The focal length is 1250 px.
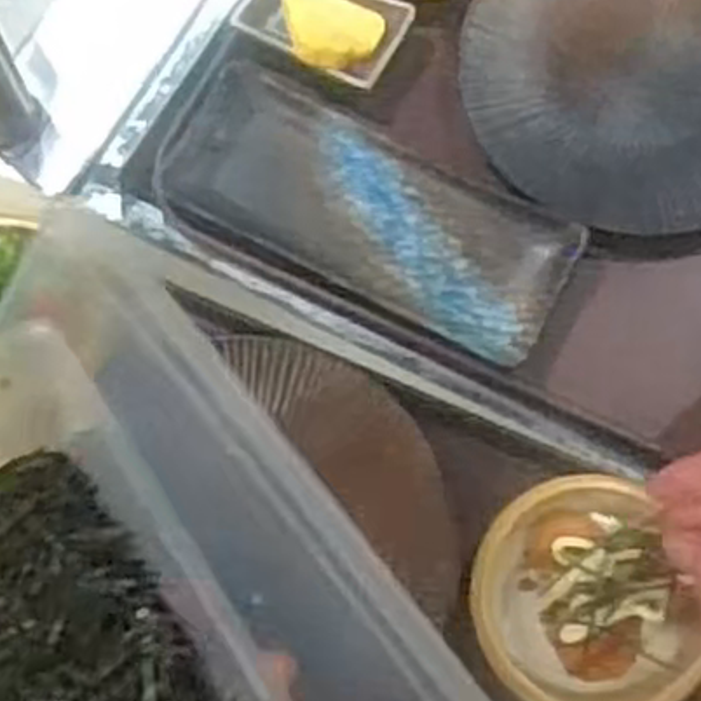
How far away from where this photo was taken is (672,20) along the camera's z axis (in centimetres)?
67.6

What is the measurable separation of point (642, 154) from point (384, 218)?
144 millimetres

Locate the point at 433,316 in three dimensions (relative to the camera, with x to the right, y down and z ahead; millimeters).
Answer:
(42, -18, 641)

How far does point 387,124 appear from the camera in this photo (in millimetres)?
694

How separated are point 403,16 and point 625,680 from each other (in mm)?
363

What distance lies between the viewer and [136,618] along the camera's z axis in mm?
411

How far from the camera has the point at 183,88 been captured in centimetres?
67.7

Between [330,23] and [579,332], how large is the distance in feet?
0.70

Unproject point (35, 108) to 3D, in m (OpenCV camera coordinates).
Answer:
(-0.169, -0.130, 0.669)

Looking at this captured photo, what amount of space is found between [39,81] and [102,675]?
0.40 metres

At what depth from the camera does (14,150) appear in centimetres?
66.9

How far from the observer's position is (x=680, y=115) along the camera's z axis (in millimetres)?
670

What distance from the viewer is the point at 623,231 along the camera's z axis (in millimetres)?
660

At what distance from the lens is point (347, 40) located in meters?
0.67

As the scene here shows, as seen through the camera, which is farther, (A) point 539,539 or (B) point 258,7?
(B) point 258,7

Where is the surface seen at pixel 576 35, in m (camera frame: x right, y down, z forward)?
(0.123, -0.171, 0.671)

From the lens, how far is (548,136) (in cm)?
66.0

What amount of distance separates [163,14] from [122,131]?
0.468 ft

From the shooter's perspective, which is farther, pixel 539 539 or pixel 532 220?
pixel 532 220

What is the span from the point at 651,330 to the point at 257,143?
0.23 metres
